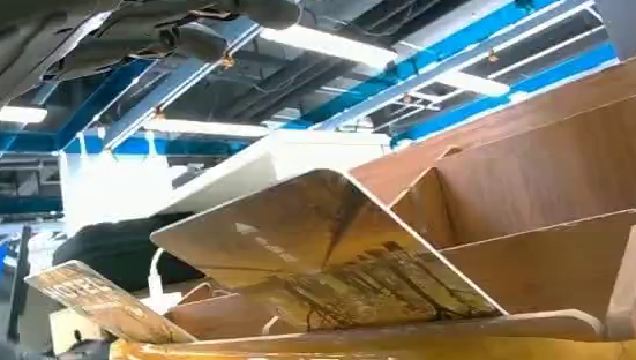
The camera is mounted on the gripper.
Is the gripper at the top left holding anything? No, the dark gripper fingers at the top left don't appear to be holding anything.
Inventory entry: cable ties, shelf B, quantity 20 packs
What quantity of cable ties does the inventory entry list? The entry lists 20 packs of cable ties.
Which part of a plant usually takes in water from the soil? The roots usually take in water from the soil.
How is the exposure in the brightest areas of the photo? Overexposed, with washed-out whites
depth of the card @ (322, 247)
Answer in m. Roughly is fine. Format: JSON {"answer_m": 0.09}
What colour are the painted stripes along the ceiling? The painted stripes along the ceiling are blue.
